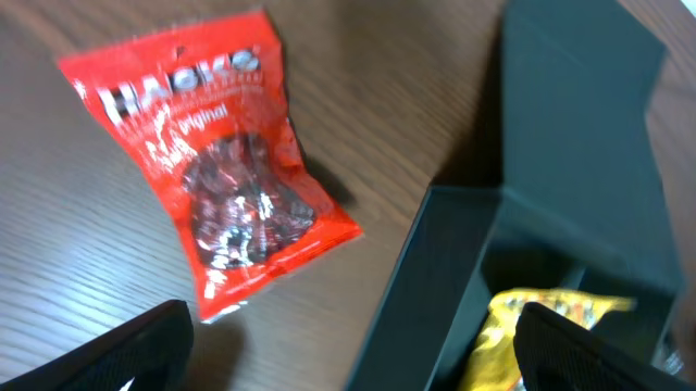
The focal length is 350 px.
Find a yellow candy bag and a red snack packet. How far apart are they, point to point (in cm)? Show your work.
Yellow candy bag: pixel (492, 375), depth ≈ 27.6 cm
Red snack packet: pixel (179, 88), depth ≈ 19.4 cm
Gap across the image ≈ 28.7 cm
Depth gap = 27.6 - 19.4 = 8.2 cm
Straight-line distance = sqrt(gap across the image^2 + depth gap^2) = sqrt(28.7^2 + 8.2^2) = 29.8 cm
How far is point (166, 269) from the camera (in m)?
0.225
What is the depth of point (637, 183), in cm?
30.7
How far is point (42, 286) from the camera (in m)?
0.204
